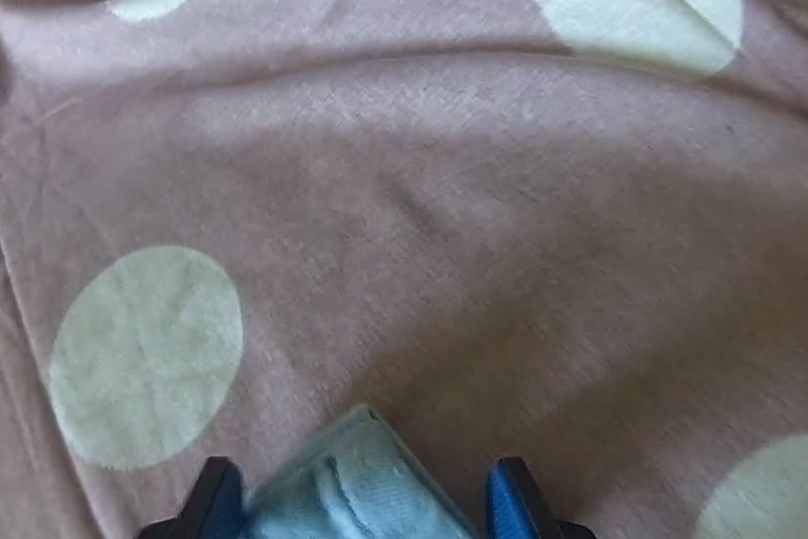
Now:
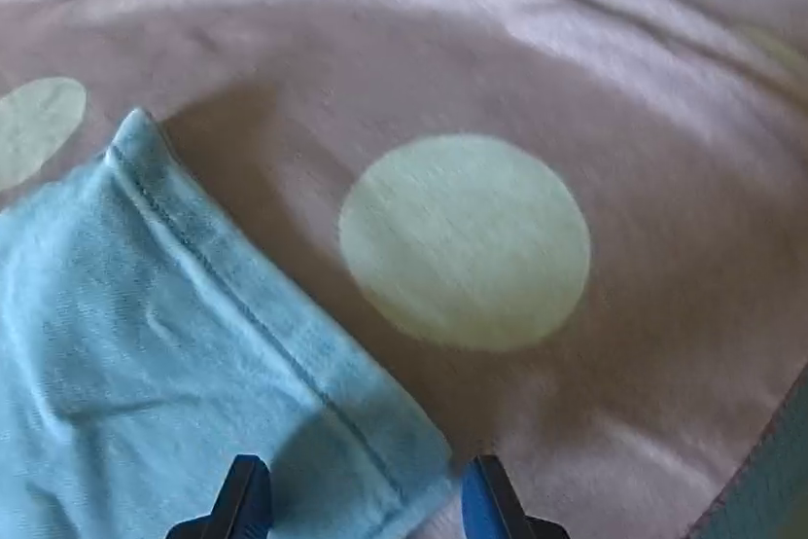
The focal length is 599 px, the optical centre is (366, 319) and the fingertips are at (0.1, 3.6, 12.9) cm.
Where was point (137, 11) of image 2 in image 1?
[282, 129]
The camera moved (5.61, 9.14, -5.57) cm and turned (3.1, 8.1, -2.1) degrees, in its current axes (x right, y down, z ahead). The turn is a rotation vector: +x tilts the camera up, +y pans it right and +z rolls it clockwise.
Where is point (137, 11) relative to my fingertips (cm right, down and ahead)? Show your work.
Match in image 1: (282, 129)
Lens distortion: too large to triangulate
Depth ~ 23.9 cm
Right of the camera ~ -10.7 cm
Down from the camera ~ -14.4 cm
Offset = (right, down, depth) - fingertips = (-10.7, -14.4, 23.9) - (0.1, 3.6, 12.9) = (-10.8, -18.0, 11.0) cm
If I closed now, would that point be between the fingertips? no
